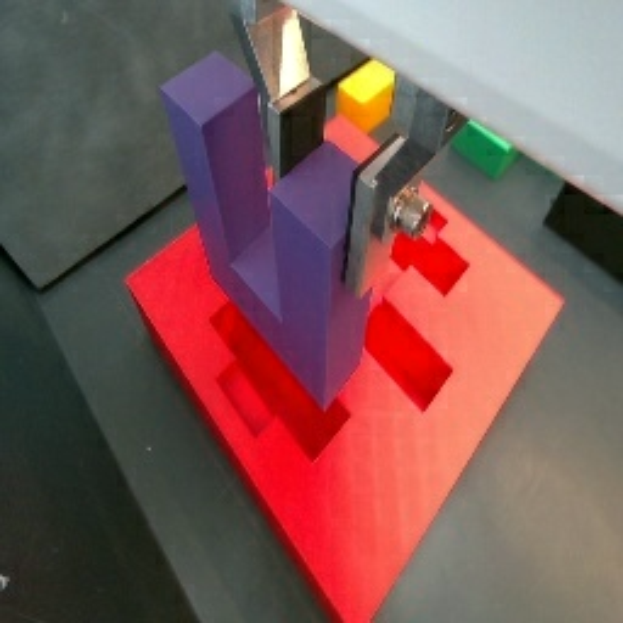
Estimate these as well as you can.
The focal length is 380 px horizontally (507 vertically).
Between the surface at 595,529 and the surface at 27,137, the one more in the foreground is the surface at 595,529.
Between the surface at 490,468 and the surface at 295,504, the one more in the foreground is the surface at 295,504.
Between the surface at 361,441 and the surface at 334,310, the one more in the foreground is the surface at 334,310.
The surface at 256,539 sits two hundred fifty-two millimetres from the camera.
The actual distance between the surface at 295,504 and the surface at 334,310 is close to one hundred four millimetres.
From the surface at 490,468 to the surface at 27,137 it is four hundred twenty-two millimetres.
